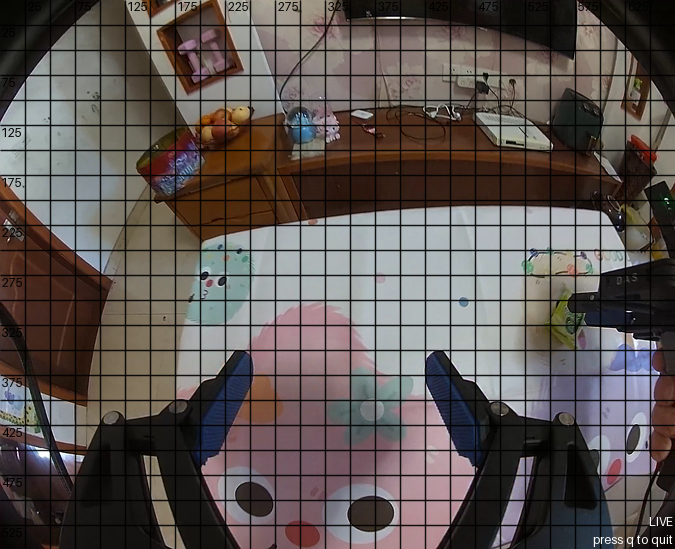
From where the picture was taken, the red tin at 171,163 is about 26.5 inches away.
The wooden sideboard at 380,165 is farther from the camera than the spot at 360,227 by 22.4 inches.
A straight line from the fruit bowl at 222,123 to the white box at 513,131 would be 46.1 inches long.
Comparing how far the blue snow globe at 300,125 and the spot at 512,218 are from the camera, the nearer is the spot at 512,218.
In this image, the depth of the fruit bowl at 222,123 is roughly 29.9 inches.
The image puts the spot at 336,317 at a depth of 10.1 inches.
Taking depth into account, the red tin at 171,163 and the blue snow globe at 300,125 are 19.8 inches apart.
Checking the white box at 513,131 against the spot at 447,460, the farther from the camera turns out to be the white box at 513,131.
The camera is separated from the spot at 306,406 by 8.7 inches.
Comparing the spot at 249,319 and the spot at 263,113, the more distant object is the spot at 263,113.
